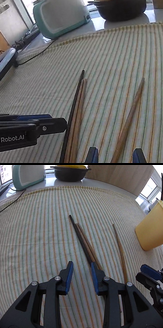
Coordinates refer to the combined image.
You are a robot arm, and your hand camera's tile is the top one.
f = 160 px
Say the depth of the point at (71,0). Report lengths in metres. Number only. 0.447
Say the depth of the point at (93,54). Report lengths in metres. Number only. 0.322
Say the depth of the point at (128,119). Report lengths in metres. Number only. 0.171
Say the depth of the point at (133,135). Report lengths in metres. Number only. 0.160
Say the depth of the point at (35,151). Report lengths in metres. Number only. 0.200
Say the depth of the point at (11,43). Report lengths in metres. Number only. 0.651
